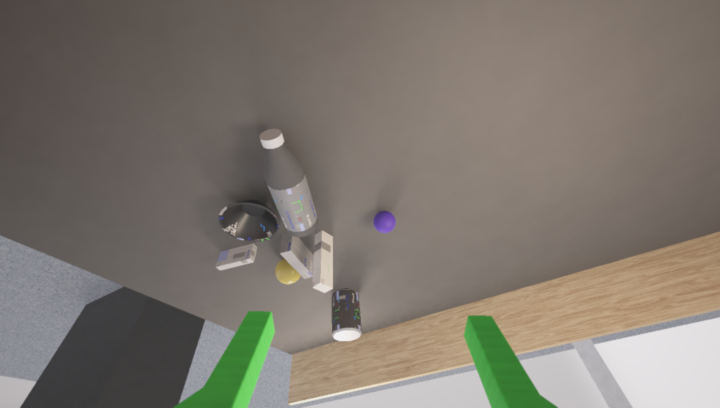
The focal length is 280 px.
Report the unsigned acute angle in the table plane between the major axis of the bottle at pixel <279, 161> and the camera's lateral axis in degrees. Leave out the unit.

85

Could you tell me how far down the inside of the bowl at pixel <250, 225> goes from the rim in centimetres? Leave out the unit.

3.5

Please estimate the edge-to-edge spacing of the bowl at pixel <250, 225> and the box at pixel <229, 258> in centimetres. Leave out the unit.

5.6

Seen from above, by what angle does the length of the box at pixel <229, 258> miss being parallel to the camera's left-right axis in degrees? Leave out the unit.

17

